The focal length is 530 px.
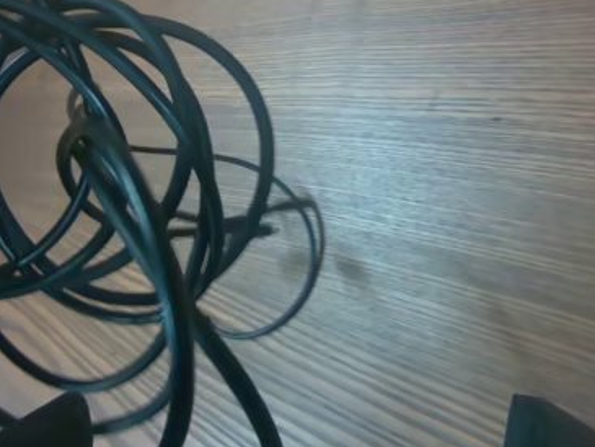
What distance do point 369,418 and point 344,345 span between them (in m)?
0.038

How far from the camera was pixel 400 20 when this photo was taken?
0.296 metres

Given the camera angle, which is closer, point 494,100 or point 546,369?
point 546,369

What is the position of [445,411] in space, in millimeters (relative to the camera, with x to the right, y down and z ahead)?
(67, 85, 235)

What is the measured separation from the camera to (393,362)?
0.255 meters

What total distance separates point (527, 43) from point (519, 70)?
0.55 inches

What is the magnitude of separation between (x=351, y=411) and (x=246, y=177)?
0.527 feet

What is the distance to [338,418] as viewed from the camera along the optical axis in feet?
0.877

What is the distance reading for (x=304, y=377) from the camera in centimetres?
28.6

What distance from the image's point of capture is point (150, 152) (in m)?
0.419

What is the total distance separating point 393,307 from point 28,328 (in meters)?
0.367

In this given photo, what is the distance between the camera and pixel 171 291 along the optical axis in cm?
11.1

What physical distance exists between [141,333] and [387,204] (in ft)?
0.684

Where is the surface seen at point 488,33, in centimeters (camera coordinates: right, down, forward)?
(9.5, -9.5, 26.1)

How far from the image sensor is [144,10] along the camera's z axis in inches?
18.52

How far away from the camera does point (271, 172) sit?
0.332 m

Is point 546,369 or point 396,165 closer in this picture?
point 546,369

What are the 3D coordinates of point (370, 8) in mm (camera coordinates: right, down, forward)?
(43, -126, 311)

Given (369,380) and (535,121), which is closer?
(535,121)

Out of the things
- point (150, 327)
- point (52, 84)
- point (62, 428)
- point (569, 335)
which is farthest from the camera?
point (52, 84)

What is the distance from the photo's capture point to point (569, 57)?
234 millimetres

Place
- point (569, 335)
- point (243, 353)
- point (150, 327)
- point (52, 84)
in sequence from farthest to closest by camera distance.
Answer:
point (52, 84) > point (150, 327) > point (243, 353) > point (569, 335)
